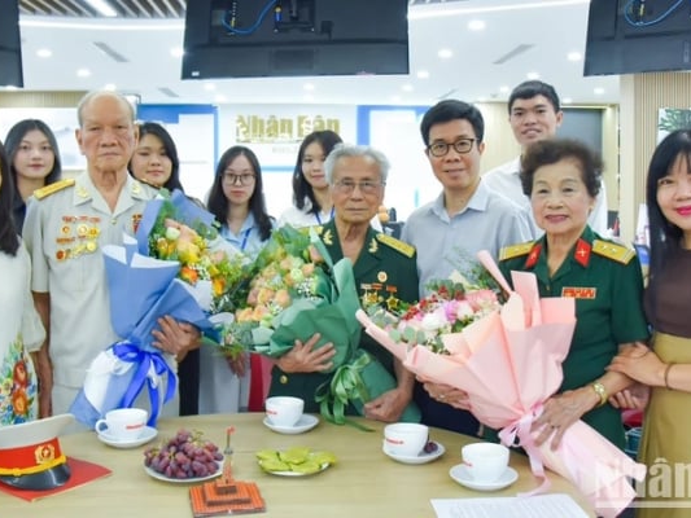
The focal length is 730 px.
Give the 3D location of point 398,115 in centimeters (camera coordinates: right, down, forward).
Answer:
(105, -283, 1454)

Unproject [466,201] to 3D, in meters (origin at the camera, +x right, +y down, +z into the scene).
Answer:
(0.45, -0.22, 2.78)

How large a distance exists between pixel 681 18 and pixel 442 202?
101 inches

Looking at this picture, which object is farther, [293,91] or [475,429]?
[293,91]

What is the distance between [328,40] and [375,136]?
9.85 m

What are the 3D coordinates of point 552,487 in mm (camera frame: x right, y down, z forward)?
(469, 517, 1667)

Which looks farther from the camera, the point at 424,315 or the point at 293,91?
the point at 293,91

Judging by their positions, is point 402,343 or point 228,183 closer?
point 402,343

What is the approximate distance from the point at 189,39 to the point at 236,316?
342 centimetres

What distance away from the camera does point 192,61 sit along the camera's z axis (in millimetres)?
5032

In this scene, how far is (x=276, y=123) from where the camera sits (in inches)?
568

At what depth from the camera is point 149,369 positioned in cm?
210

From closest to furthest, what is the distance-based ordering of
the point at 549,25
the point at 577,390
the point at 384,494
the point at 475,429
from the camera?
the point at 384,494, the point at 577,390, the point at 475,429, the point at 549,25

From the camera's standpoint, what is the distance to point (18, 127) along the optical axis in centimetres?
348

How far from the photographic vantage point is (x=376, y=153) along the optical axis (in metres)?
2.54

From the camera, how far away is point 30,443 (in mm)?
1630

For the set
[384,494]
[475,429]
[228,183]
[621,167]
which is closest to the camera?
[384,494]

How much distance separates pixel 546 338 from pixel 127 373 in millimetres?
1158

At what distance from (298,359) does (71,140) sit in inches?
440

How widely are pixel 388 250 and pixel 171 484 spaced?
1161mm

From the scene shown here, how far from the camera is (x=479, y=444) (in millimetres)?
1716

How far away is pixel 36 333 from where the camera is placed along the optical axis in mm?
2382

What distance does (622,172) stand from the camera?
1040 centimetres
